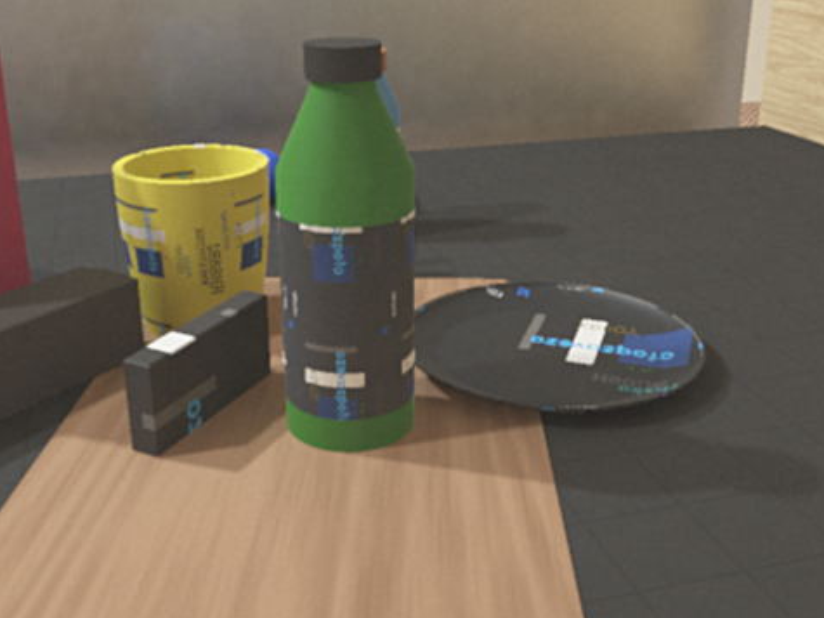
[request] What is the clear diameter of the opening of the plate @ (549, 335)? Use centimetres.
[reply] 14
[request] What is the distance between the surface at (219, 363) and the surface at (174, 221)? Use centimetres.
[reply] 8
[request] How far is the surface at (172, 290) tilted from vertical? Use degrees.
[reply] 8
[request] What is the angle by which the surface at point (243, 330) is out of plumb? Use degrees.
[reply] 0
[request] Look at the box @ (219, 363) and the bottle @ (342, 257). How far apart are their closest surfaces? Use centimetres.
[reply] 3
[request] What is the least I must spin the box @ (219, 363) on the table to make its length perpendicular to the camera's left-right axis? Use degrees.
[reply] 25
